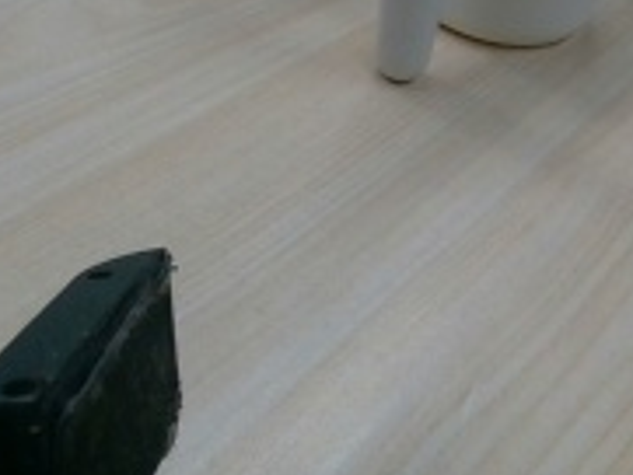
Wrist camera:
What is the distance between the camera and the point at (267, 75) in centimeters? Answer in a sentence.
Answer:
The distance between the lens and the point at (267, 75) is 24 cm.
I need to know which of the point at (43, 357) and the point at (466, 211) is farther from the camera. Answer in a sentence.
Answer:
Ranking the point at (43, 357) and the point at (466, 211) by depth, the farther comes out as the point at (466, 211).
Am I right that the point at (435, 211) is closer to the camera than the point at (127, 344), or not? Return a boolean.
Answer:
false
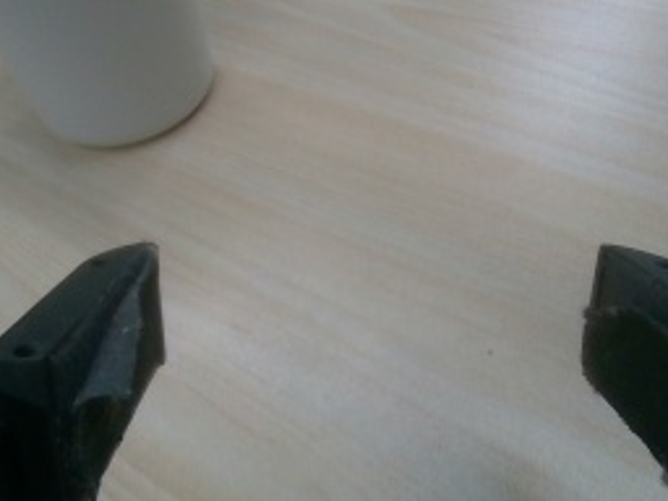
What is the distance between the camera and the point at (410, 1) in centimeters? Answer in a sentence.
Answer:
The distance between the lens and the point at (410, 1) is 26 cm.
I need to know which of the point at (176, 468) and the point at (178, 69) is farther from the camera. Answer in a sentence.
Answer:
Ranking the point at (176, 468) and the point at (178, 69) by depth, the farther comes out as the point at (178, 69).
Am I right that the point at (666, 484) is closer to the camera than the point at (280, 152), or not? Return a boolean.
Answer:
true
